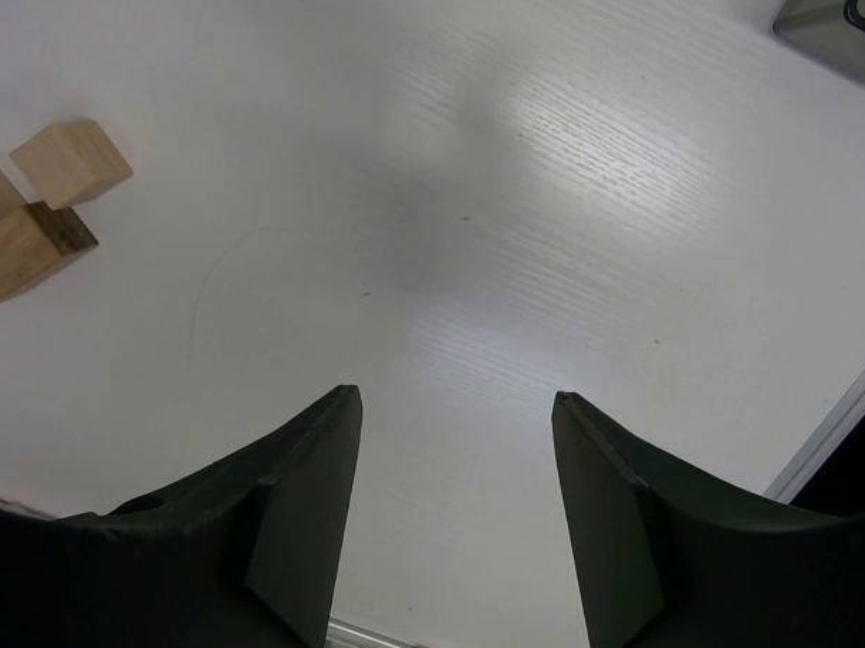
1. If the gripper pulled the tan cube near column 71, row 161 sideways toward itself, which way would the tan cube near column 71, row 161 slide, left or right, from the camera's view?
Right.
2. To turn away from the tan cube near column 71, row 161, should the wrist camera pan left or right?
Right.
